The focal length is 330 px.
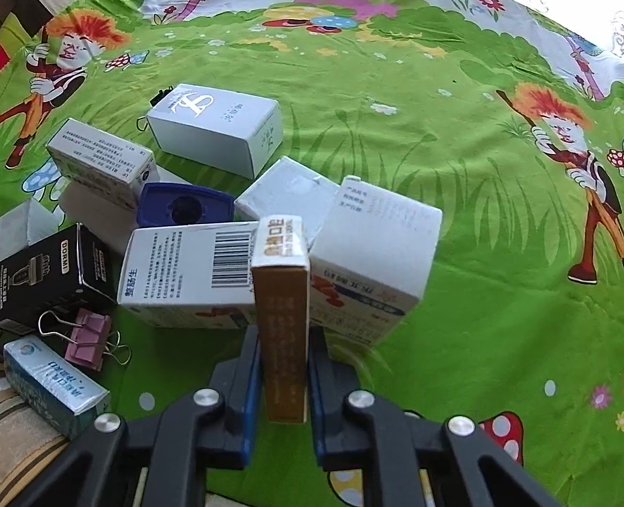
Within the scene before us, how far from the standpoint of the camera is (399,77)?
268 mm

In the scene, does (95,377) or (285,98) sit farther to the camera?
(285,98)

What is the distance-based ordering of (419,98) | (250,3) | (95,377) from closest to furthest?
(95,377), (419,98), (250,3)

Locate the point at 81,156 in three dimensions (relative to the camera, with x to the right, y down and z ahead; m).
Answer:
(-0.126, -0.053, 0.143)

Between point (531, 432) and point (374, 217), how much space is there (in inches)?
6.19

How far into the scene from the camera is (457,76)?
0.915 ft

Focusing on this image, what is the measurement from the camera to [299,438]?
0.14 m

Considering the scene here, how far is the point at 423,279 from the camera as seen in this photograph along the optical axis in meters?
0.10

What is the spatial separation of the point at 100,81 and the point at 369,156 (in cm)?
30.9

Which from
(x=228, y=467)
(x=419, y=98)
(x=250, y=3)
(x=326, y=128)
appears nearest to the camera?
(x=228, y=467)

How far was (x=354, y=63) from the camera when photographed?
0.28 m

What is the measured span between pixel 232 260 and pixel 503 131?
0.25 m

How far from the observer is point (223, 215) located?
6.48 inches

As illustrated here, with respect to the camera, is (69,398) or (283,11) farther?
(283,11)

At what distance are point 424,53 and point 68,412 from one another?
1.364 feet

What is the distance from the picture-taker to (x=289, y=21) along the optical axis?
1.079 feet

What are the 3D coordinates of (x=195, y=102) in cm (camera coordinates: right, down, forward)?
(-7.6, -10.1, 19.3)

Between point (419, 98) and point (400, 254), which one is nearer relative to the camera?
point (400, 254)

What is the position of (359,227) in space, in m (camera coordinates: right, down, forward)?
(0.016, -0.009, 0.110)

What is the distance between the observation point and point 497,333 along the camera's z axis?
0.16 metres

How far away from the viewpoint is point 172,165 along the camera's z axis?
21.4 cm

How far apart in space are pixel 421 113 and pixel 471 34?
0.22m

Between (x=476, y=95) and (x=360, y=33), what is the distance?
0.495ft
